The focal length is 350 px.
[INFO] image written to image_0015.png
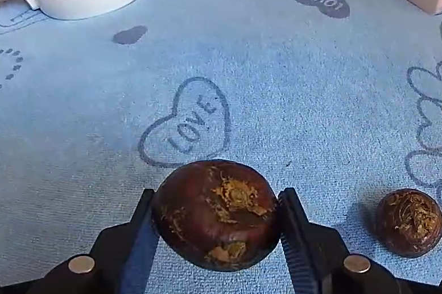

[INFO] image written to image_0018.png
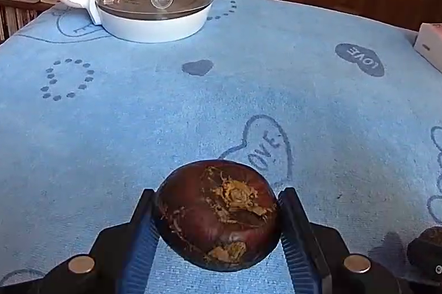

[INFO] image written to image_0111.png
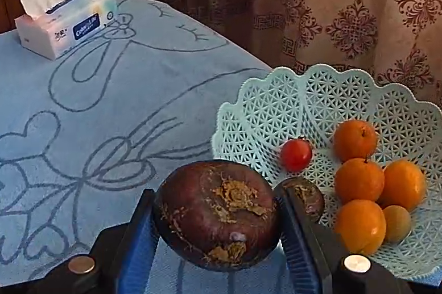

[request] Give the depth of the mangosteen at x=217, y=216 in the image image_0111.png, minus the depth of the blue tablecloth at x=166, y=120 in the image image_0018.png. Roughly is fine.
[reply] -7in
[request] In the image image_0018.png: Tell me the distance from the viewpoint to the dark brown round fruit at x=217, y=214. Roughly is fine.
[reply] approx. 4in
